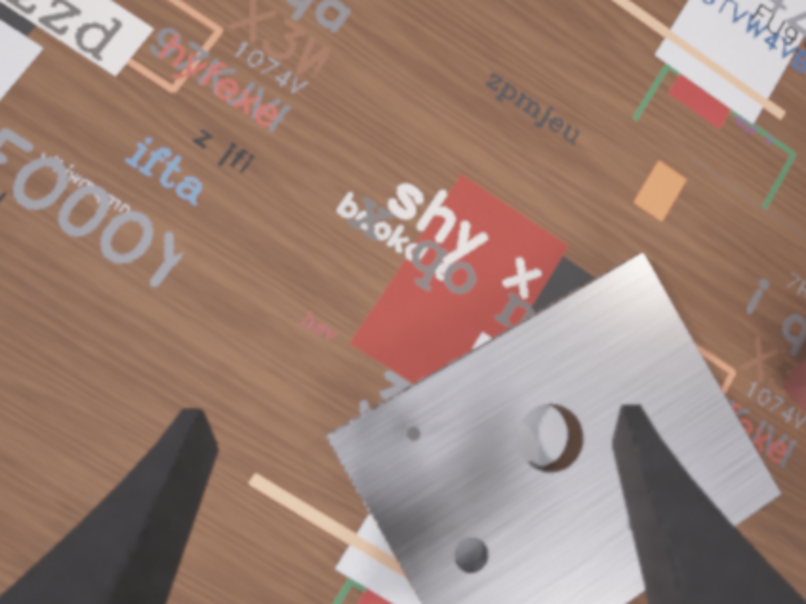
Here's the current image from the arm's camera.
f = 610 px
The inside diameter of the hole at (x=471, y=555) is 1.1 cm.
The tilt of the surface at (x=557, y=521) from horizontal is 0 deg.
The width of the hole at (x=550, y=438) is 2.3 cm.
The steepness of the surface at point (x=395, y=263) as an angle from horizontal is 0 deg.
